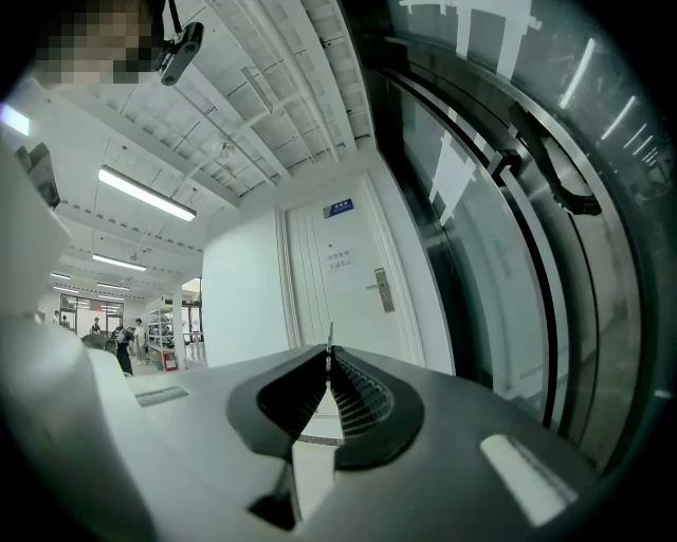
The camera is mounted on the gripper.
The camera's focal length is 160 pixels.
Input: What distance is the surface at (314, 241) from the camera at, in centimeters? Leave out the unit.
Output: 143.1
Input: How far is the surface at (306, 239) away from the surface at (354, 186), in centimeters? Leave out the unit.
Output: 68.0
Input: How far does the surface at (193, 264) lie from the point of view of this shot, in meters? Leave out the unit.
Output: 3.075
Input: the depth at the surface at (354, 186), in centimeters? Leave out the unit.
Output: 140.6
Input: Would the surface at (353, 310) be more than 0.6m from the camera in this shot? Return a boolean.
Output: true
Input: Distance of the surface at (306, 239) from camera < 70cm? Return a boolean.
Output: false
